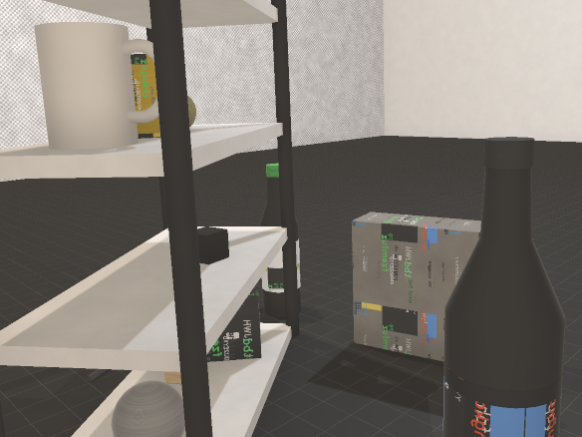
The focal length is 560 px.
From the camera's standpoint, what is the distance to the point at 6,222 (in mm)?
1648

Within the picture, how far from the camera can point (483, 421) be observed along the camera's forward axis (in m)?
0.356

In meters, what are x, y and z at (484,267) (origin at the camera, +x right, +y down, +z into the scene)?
(0.123, 0.031, 0.353)

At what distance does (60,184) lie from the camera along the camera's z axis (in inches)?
94.06

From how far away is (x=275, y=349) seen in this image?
2.370 feet

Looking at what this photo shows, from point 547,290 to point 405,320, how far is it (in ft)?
1.246

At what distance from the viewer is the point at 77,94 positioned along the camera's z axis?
0.420m

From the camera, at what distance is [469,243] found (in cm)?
65.2

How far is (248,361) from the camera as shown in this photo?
27.32 inches

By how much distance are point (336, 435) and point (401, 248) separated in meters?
0.242

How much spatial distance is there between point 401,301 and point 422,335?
0.161ft

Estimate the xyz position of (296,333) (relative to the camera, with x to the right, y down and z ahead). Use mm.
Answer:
(8, 162, 796)

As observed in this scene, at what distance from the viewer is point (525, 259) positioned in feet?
1.133

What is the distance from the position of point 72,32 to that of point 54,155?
9.4 centimetres

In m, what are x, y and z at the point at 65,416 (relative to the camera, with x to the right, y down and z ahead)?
(-0.244, 0.214, 0.624)

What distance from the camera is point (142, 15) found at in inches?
24.28
